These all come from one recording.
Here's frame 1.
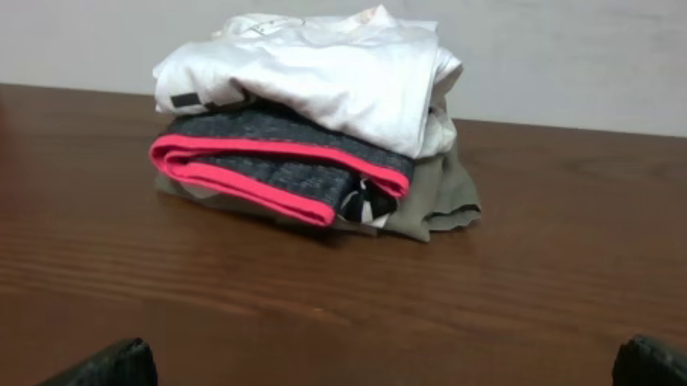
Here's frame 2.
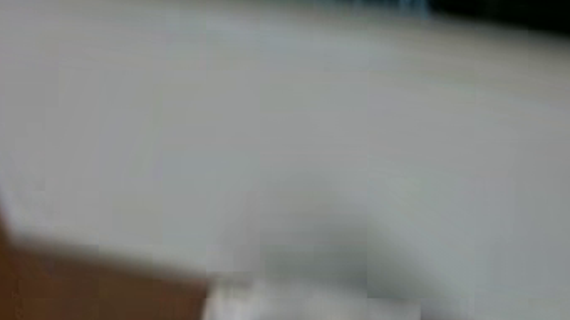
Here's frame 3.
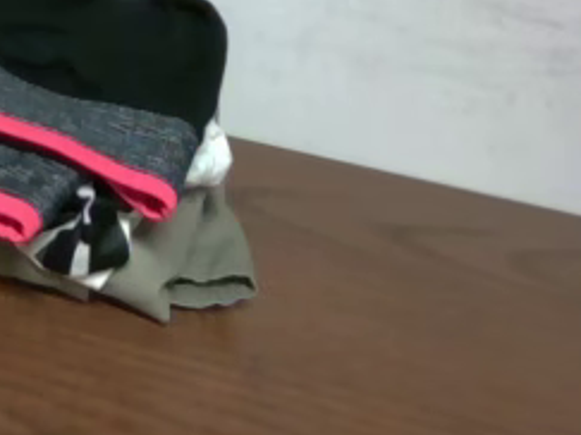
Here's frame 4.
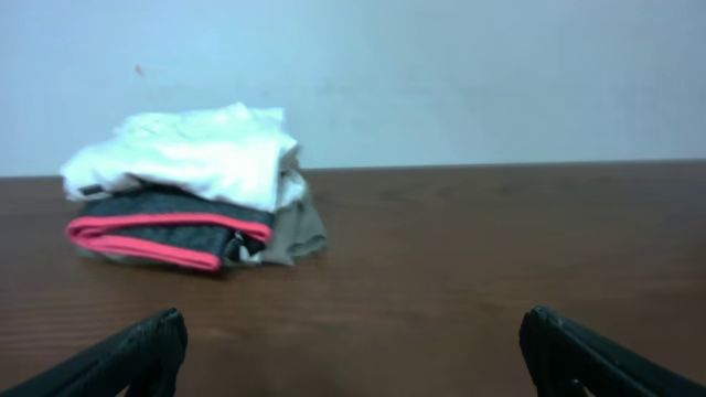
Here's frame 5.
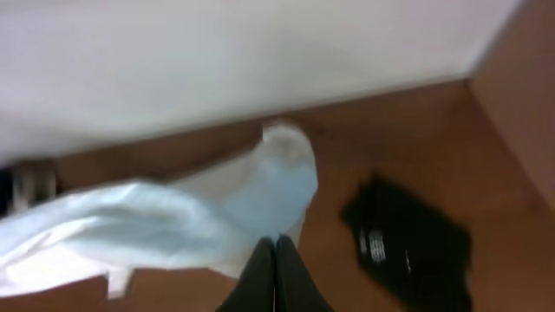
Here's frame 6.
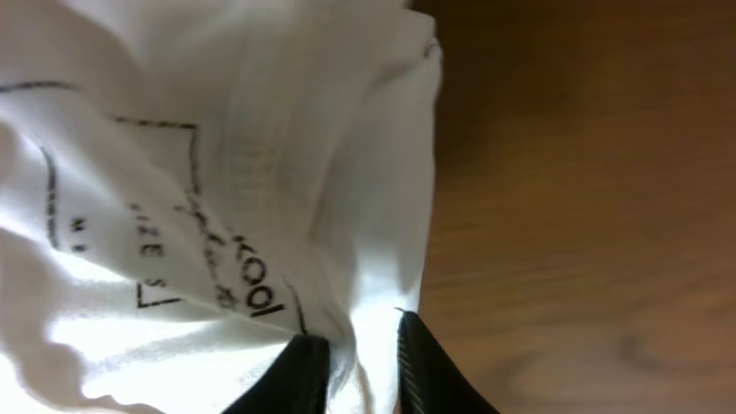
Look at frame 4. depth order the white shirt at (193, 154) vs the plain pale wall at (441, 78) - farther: plain pale wall
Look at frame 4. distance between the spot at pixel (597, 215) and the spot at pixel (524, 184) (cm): 12.3
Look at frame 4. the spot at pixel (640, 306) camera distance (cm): 38.6
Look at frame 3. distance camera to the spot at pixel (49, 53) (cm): 35.6
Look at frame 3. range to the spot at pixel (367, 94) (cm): 61.2
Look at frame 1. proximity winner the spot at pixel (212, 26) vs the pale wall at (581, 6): pale wall at (581, 6)
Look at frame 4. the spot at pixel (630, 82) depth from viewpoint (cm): 66.2
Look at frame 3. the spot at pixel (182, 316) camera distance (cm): 40.0
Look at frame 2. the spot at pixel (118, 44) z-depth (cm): 59.8
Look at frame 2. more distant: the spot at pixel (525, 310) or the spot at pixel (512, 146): spot at pixel (525, 310)
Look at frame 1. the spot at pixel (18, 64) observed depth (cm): 67.7
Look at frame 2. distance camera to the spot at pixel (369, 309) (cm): 54.1
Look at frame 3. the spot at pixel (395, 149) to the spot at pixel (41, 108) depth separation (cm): 31.1
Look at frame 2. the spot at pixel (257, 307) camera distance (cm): 54.5
